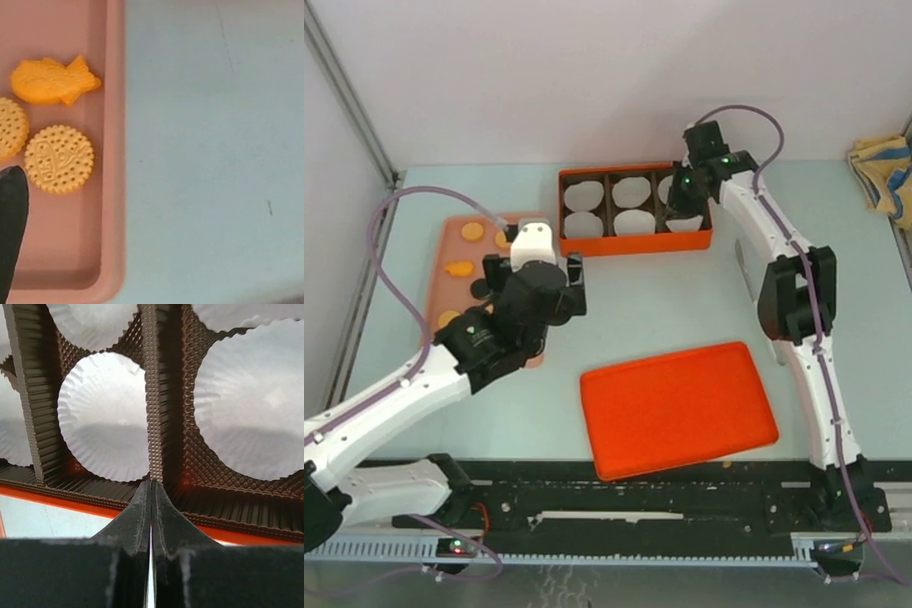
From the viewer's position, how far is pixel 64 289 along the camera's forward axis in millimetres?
326

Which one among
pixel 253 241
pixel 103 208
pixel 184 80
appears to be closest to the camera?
pixel 103 208

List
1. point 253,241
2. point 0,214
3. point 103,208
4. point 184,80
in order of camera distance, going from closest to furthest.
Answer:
point 0,214 < point 103,208 < point 253,241 < point 184,80

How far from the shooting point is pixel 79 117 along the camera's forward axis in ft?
1.184

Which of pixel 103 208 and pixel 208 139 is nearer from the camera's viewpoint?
pixel 103 208

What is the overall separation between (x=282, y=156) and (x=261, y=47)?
0.090 m

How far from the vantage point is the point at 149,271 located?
35.3 cm

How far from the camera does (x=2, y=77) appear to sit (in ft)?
1.215

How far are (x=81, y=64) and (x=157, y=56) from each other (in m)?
0.064

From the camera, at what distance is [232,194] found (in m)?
0.363

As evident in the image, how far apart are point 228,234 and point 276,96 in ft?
0.369

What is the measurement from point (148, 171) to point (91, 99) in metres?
0.068

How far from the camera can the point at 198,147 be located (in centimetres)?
37.2

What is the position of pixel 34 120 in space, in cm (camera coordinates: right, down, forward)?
(-8.5, -2.3, 36.0)

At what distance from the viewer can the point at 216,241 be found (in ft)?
1.167

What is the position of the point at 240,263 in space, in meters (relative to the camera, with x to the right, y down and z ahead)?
(0.063, 0.078, 0.352)

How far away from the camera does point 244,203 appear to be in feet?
1.185

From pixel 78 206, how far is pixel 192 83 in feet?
0.418

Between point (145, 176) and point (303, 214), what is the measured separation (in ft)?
0.390

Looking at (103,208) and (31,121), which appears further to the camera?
(31,121)

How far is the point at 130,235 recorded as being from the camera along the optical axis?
359mm

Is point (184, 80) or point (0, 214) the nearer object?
point (0, 214)

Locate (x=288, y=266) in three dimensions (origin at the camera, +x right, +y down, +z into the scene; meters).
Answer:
(0.097, 0.081, 0.350)
